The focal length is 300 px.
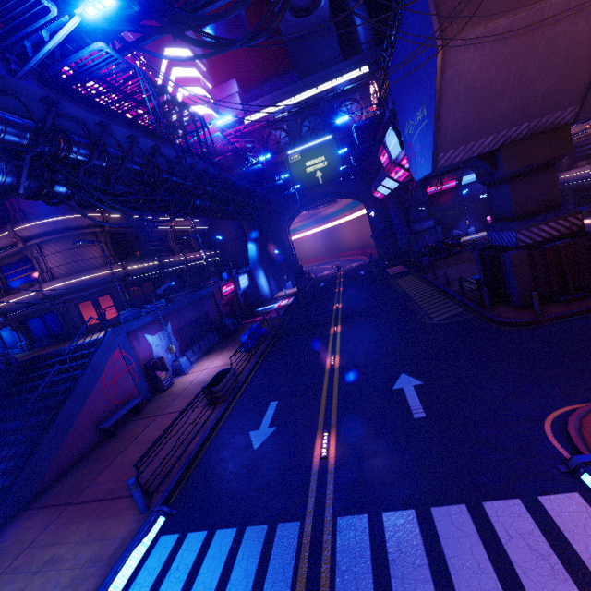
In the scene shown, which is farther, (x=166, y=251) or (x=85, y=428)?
(x=166, y=251)

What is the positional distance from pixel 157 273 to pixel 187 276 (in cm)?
702

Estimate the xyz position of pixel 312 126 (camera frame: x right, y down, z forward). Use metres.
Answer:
(2.44, -24.08, 42.22)

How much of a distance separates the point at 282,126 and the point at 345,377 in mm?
41188

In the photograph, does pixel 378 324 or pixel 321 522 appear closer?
pixel 321 522

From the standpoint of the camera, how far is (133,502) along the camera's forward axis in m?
9.20

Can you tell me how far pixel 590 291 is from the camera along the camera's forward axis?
13.3m

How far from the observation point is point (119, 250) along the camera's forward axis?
27250 mm

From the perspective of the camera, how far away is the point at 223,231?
43.9 metres

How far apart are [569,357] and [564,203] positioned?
37.3 meters

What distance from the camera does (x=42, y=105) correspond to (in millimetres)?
8789

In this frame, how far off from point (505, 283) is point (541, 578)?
1333 cm

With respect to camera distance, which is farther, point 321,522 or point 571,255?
point 571,255

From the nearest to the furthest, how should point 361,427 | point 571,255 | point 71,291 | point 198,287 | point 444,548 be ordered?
point 444,548
point 361,427
point 571,255
point 71,291
point 198,287

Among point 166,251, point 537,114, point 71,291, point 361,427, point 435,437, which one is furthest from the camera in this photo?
point 166,251

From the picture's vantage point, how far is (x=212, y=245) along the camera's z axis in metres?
44.6

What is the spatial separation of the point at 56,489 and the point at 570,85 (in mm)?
24969

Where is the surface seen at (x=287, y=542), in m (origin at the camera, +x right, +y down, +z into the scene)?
(-0.18, 5.55, 6.64)

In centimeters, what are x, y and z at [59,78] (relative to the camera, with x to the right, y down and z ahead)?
(-808, -742, 1012)

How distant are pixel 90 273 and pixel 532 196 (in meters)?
28.9

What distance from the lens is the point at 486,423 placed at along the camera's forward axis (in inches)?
323

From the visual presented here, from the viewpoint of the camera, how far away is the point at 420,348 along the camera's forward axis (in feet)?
44.8

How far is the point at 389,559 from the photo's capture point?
5.70 m
